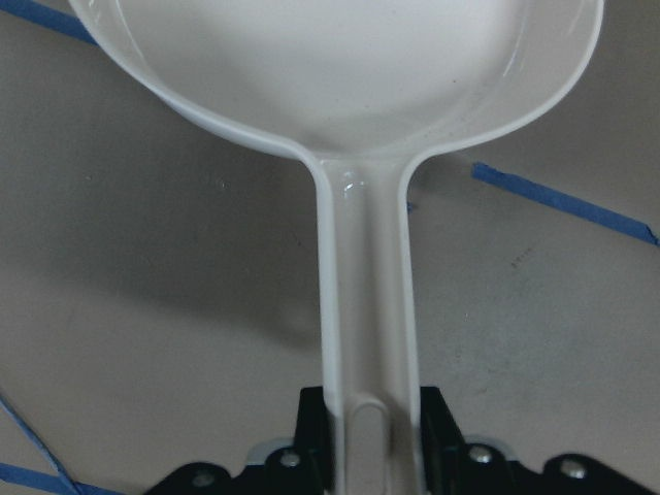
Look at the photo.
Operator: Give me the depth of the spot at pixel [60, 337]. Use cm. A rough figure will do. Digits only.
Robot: 26
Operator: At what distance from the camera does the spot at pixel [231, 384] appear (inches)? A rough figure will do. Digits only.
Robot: 11
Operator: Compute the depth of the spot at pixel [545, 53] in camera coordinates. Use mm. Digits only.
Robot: 206
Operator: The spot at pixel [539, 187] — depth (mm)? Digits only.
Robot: 275
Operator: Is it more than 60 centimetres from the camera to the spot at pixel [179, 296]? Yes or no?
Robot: no
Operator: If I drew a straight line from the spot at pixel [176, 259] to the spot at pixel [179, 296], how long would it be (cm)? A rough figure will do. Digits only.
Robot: 2
